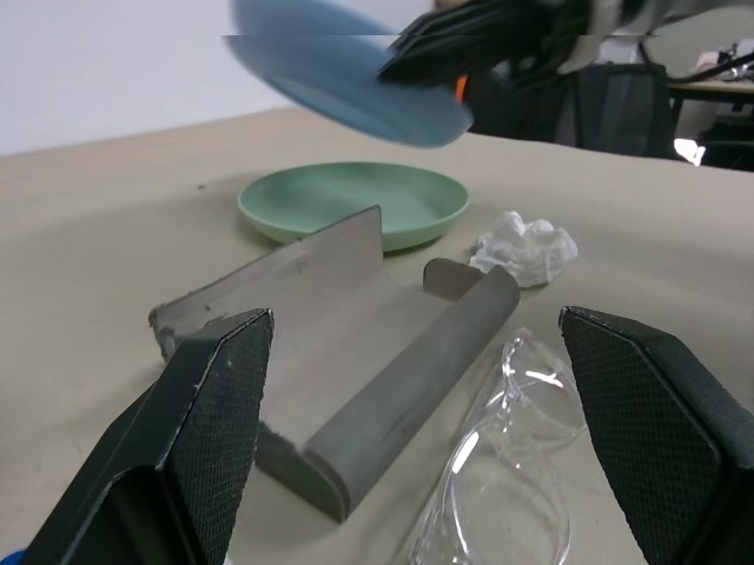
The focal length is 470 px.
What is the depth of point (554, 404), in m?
0.20
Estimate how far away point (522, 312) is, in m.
0.27
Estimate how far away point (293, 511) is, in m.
0.16
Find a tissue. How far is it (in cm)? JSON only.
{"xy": [535, 252], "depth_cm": 31.2}
